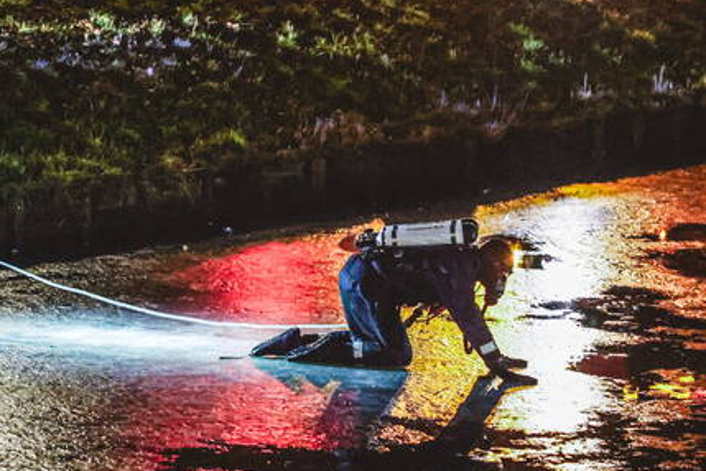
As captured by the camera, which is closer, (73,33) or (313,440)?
(313,440)

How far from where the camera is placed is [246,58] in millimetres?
14465

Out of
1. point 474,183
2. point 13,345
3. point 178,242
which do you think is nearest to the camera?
point 13,345

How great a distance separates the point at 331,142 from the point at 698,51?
19.2 feet

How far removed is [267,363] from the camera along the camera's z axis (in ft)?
28.1

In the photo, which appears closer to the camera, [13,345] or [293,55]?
[13,345]

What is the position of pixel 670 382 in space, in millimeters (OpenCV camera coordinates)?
(1270, 589, 8446)

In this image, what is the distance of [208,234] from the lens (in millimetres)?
11572

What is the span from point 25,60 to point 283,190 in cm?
215

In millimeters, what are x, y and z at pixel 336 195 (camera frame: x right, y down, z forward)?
(-101, -246, 12670)

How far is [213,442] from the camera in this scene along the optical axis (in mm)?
7311

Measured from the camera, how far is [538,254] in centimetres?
1114

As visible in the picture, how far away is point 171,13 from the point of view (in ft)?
50.0

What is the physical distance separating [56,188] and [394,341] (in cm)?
322

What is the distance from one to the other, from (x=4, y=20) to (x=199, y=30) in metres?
1.41

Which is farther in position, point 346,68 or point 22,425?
point 346,68

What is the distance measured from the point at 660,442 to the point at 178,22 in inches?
318

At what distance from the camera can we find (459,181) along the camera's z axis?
44.5 feet

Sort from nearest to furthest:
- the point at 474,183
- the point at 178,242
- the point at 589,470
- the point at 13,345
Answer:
the point at 589,470, the point at 13,345, the point at 178,242, the point at 474,183

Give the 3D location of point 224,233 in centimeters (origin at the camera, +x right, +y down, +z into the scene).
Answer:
(-72, -1, 1164)

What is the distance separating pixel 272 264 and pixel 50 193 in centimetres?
132

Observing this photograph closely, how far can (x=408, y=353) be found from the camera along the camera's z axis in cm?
859

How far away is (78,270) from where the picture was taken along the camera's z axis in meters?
10.5
